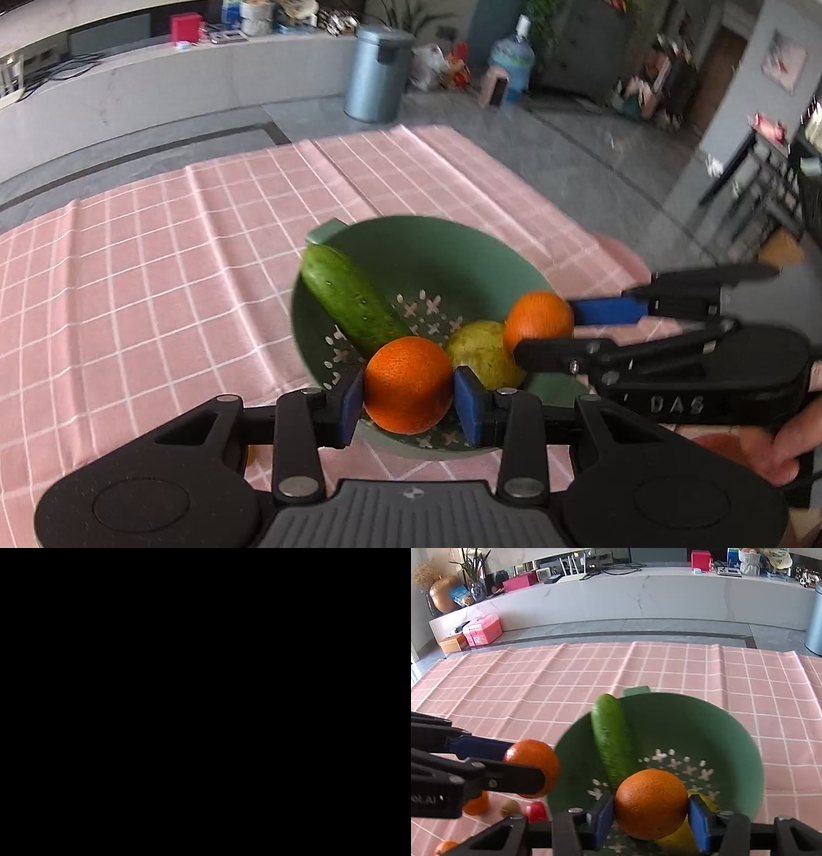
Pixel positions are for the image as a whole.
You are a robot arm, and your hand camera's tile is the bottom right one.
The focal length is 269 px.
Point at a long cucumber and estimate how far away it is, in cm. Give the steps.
Pixel: (613, 743)
Opposite edges: (596, 747), (630, 734)
Size in the image = sqrt((630 - 596)^2 + (747 - 734)^2) = 36 px
Physical size ≈ 3.6 cm
Depth = focal length * physical size / size in the image = 269 * 3.6 / 36 = 26.9 cm
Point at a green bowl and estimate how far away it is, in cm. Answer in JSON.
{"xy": [742, 746], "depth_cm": 25.0}
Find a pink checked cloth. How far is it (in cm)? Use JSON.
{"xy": [817, 746], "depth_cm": 32.5}
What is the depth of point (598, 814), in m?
0.10
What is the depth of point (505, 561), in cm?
159.2
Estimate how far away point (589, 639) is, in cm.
149.3
